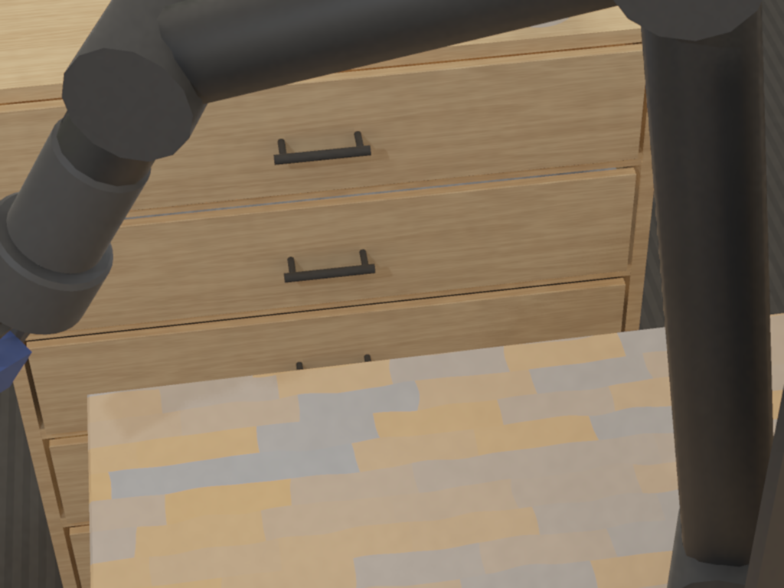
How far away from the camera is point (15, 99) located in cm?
172.9

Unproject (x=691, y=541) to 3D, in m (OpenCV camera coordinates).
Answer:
(0.181, 0.150, 1.036)

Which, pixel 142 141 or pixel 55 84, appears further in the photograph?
pixel 55 84

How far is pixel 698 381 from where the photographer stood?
0.935 meters

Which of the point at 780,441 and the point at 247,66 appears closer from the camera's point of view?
the point at 780,441

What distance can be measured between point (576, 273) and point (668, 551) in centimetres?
79.6

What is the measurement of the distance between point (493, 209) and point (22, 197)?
3.141 feet

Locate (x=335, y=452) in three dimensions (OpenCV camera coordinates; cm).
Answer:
(-4.2, 11.9, 128.7)

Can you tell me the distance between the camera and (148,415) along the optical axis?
132.0 cm

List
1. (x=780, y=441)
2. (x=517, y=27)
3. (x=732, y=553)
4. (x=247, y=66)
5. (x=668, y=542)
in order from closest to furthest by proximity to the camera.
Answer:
(x=780, y=441), (x=517, y=27), (x=247, y=66), (x=732, y=553), (x=668, y=542)

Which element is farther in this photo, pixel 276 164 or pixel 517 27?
pixel 276 164

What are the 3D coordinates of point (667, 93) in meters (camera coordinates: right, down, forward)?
(0.131, -0.096, 0.816)

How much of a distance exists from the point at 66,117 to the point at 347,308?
1.033 m

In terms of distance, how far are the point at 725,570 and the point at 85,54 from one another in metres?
0.482

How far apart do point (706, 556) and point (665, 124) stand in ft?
1.048

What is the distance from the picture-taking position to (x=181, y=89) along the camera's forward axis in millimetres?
896

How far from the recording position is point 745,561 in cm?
102.8

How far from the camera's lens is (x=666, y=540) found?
1.219 metres

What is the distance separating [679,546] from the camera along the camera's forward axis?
106.7cm

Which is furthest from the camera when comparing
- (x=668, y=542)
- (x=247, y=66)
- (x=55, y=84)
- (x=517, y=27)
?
(x=55, y=84)

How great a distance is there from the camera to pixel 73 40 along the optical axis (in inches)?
70.04

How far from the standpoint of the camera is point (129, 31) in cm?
90.0

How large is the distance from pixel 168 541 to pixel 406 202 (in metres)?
0.725
